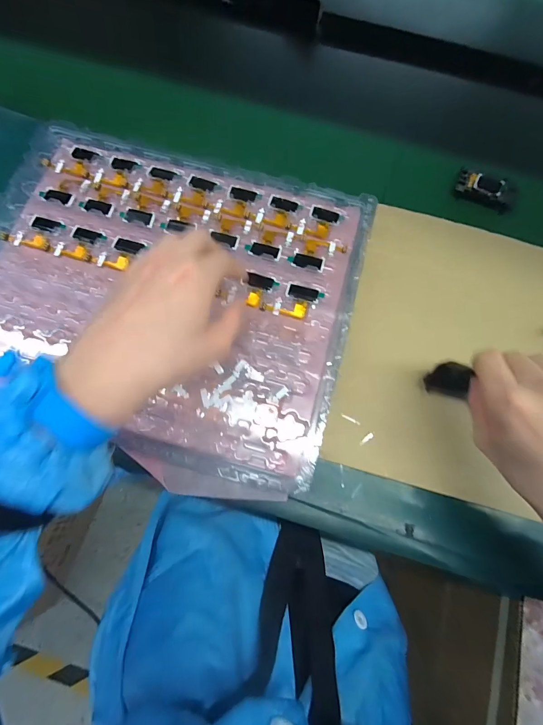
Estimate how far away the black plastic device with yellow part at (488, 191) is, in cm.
42.3
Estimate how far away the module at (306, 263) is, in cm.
35.2
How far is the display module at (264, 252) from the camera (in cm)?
35.3
